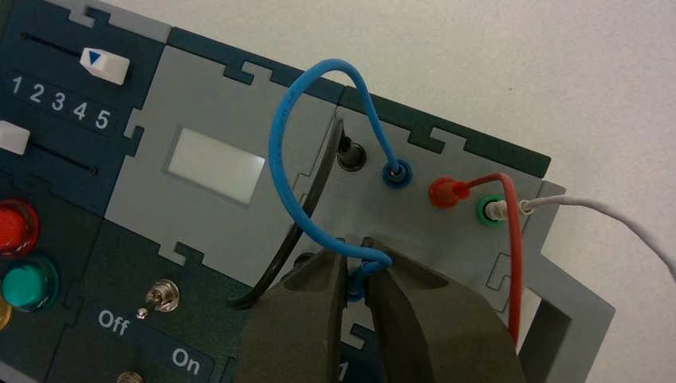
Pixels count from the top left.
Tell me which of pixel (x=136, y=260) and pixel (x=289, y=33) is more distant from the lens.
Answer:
Pixel (x=289, y=33), it's more distant.
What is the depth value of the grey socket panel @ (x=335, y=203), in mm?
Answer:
164 millimeters or so.
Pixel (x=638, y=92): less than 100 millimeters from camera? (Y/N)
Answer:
N
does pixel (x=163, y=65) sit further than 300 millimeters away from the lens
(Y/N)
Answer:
N
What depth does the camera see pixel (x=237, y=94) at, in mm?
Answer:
Around 172 millimeters.
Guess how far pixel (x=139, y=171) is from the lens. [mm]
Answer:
Its depth is about 180 millimeters.
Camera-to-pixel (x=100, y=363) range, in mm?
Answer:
Around 183 millimeters.
